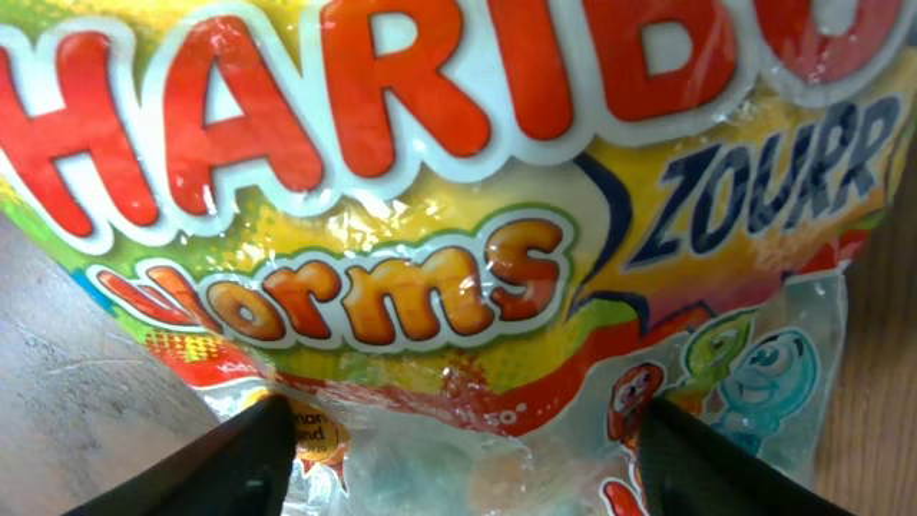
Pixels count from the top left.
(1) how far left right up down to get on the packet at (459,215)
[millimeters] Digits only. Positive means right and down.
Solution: +1, -53
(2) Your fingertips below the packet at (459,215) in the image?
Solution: yes
